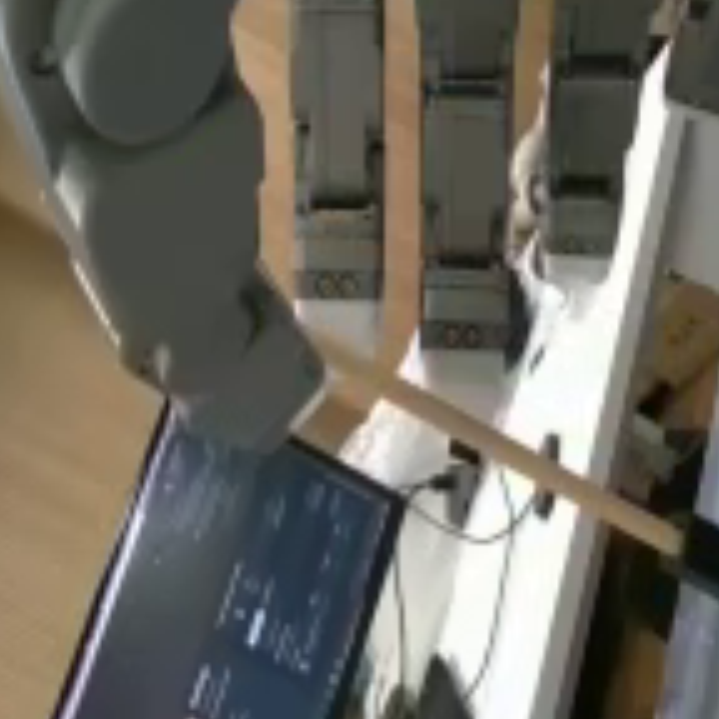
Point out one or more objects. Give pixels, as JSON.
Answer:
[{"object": "chopstick", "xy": [506, 446]}]

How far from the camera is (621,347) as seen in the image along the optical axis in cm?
55.6

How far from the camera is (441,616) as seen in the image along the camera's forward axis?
0.86 m

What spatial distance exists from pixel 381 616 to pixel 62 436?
6.191 feet

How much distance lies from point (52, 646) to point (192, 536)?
1.93 meters

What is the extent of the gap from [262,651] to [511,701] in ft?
1.32

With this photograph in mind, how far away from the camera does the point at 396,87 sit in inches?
120.25

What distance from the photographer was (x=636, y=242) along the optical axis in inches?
22.91

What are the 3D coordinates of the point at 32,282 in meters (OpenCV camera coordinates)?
(-1.224, -0.222, 2.677)

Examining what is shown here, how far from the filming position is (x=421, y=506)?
1.05 m

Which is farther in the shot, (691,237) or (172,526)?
(172,526)

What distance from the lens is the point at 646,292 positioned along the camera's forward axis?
567 millimetres

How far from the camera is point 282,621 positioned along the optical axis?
0.86m

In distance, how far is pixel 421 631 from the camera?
3.018 feet

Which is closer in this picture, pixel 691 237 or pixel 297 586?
pixel 691 237

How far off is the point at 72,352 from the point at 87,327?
0.09 meters

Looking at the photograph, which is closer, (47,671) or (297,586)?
(297,586)

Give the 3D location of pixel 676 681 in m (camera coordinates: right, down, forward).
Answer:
(0.107, 0.082, 0.225)
